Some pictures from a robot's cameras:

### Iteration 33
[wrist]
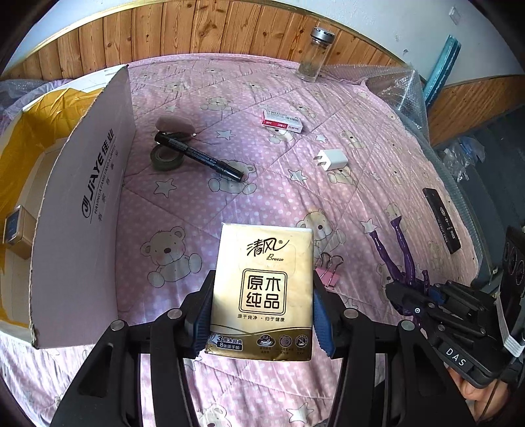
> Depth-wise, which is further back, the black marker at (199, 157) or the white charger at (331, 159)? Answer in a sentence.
The white charger is more distant.

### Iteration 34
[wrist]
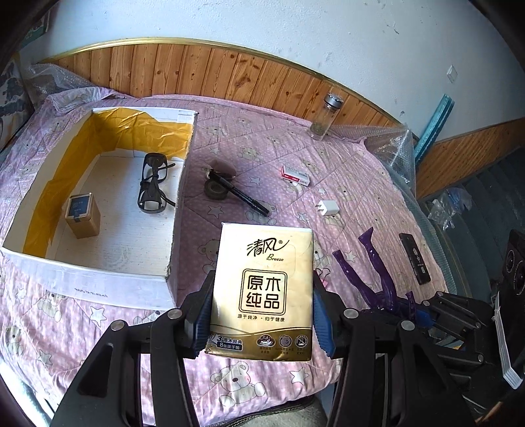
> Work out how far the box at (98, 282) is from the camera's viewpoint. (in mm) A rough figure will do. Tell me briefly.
About 134 mm from the camera.
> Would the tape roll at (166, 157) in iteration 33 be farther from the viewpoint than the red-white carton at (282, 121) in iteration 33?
no
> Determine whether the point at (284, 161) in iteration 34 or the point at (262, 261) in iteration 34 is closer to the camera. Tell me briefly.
the point at (262, 261) in iteration 34
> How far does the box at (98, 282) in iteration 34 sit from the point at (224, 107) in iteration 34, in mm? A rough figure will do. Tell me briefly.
670 mm
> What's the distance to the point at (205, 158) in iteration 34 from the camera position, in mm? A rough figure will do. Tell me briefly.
Depth: 423 mm.
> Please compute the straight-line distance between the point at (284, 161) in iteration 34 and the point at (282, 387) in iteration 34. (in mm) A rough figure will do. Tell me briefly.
Approximately 492 mm.
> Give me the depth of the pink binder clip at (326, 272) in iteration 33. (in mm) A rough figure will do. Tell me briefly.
About 219 mm.
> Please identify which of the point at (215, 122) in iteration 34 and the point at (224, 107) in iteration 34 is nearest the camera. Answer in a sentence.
The point at (215, 122) in iteration 34 is closest.
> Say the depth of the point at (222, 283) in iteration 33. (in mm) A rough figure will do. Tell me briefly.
Approximately 94 mm.
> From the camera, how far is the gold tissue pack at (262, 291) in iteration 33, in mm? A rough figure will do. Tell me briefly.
Estimated at 92 mm.
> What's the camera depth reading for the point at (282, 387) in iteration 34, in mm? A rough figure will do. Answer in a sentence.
It's 202 mm away.
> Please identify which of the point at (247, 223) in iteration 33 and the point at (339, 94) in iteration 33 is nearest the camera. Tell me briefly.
the point at (247, 223) in iteration 33
